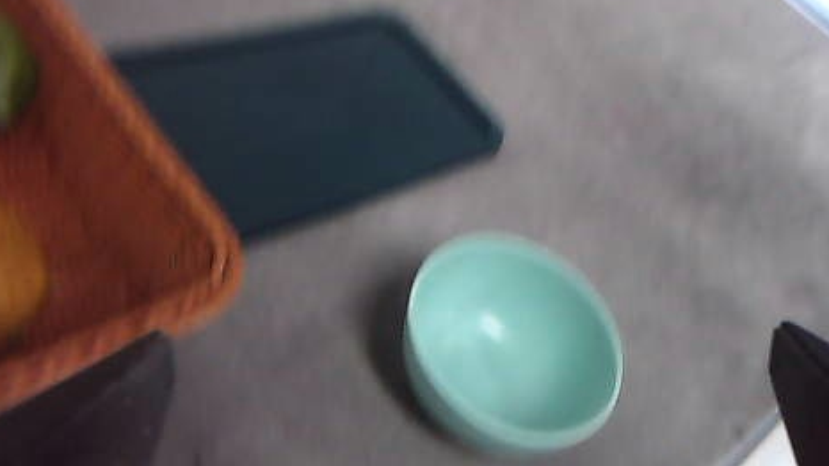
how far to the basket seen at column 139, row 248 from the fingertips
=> Distance is 31.9 cm.
